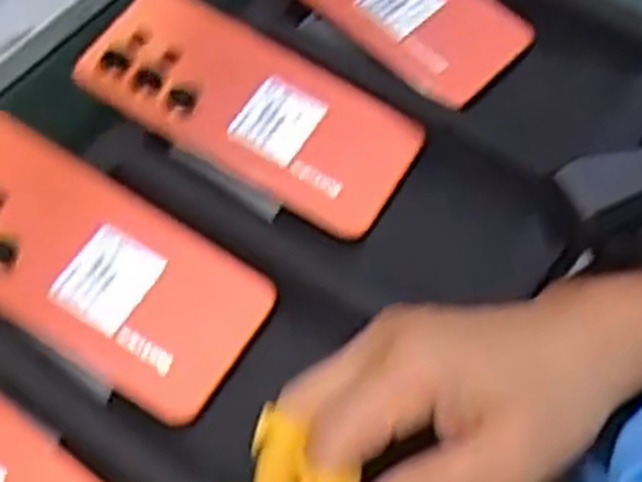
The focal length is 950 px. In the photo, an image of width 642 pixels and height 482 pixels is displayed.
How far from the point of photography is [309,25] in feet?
1.782

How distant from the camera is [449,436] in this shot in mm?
337

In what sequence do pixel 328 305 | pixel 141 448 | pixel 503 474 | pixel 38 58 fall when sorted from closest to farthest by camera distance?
pixel 503 474 < pixel 141 448 < pixel 328 305 < pixel 38 58

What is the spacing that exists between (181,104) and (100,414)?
0.165 m

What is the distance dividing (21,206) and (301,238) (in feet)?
0.440

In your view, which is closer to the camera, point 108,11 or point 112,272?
point 112,272

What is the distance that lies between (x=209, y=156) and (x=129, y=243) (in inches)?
2.78

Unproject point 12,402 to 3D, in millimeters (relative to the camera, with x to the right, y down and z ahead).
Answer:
(-132, 69, 402)

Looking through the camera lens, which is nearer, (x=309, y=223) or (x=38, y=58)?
(x=309, y=223)

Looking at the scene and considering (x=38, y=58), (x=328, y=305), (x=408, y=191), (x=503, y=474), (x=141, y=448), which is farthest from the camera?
(x=38, y=58)

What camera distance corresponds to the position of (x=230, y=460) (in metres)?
0.394

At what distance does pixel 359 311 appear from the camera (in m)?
0.443

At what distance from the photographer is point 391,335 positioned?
0.339 meters

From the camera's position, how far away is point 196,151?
0.484 m

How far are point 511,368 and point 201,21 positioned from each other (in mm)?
262

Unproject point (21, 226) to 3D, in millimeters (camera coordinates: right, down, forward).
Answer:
(-137, -7, 430)

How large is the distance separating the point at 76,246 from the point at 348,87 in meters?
0.170

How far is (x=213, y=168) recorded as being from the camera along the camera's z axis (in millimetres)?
480

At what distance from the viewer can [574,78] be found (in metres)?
0.527

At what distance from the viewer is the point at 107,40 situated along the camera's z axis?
1.598ft

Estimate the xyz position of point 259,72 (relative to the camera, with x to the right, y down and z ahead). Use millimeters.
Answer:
(-32, -87, 496)

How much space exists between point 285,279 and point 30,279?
117mm

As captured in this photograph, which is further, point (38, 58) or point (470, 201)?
point (38, 58)
